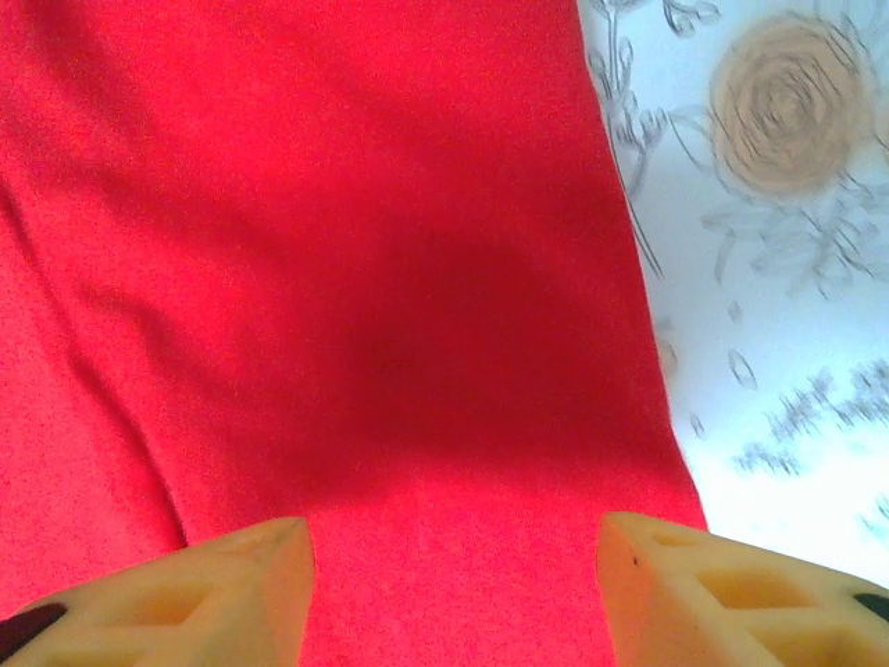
**Is the red cloth at (320, 264) within 0.72 in of the gripper's line of approach? (yes/no)**
No

**From where this photo was taken, how far away is the red cloth at (320, 264)?**
4.6 in

